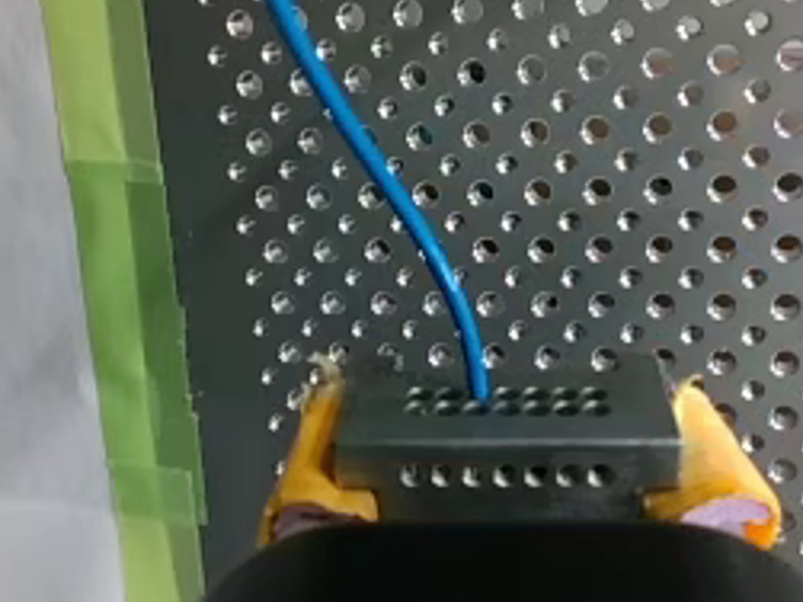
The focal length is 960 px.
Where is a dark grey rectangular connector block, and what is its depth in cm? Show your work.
Location: (548, 453)
Endpoints: (336, 444), (675, 436)
Span in the image = √((675 - 336)² + (444 - 436)²) = 339 px
Real span ≈ 4.3 cm
Distance from the camera = focal length × real span / span in the image = 960 × 4.3 / 339 = 12.2 cm
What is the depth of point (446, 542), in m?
0.089
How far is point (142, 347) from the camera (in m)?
0.382
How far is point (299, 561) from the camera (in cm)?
8.8
